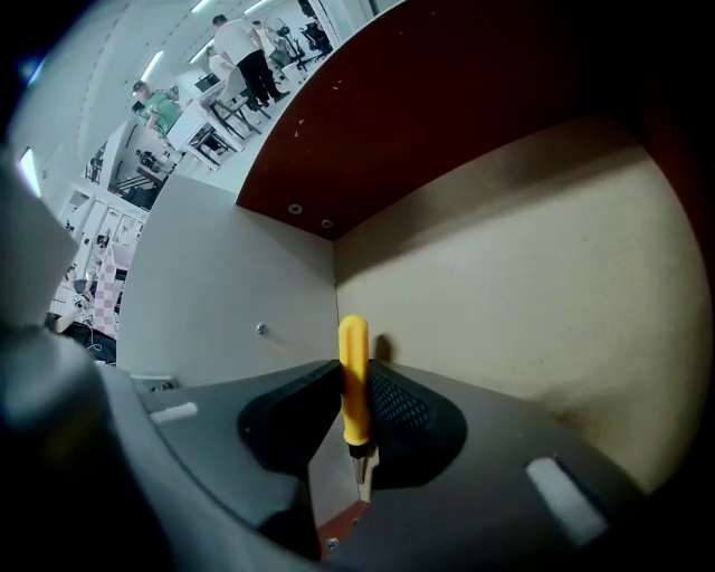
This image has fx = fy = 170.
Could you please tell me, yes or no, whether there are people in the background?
Yes, there are.

Based on this photo, what's the distance between the point at (366, 421) and the screwdriver at (354, 381), in m? Leave out the unit.
0.034

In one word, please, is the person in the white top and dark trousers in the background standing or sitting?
Standing

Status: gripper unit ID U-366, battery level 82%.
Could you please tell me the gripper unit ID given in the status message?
It is U-366.

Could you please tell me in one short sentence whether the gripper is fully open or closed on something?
The gripper is closed on an object.

The point at (436, 295) further away than the point at (498, 261)? True or false?
True

What's the camera's distance to the point at (487, 228), in m? Leave out the unit.
0.075

